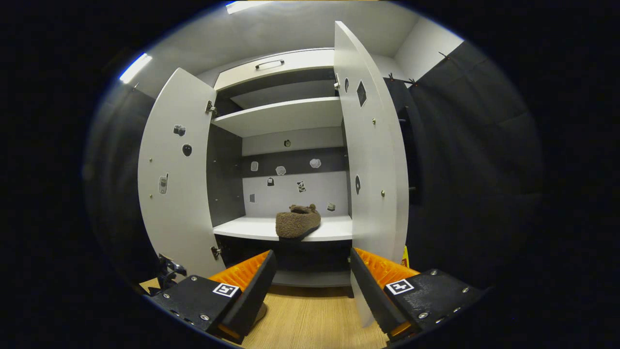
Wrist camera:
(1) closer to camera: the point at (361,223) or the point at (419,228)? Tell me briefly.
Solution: Should be the point at (361,223).
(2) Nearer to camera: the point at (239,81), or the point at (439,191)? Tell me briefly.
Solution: The nearer one is the point at (239,81).
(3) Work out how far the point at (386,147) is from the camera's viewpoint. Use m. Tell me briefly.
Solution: Looks like 0.14 meters.
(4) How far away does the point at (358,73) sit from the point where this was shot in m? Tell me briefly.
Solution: The camera is 0.17 meters from the point at (358,73).
